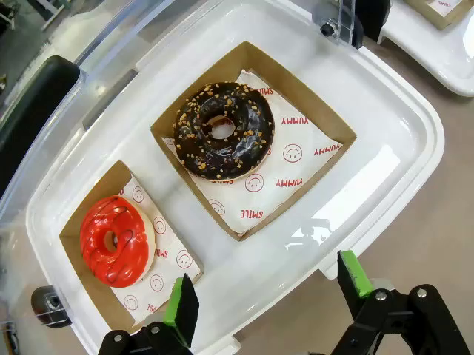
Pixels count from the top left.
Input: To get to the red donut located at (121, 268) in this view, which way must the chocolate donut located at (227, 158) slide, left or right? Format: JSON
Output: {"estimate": "left"}
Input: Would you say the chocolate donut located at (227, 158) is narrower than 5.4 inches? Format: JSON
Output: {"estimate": true}
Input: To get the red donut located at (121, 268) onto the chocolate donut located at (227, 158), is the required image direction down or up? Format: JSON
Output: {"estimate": "up"}
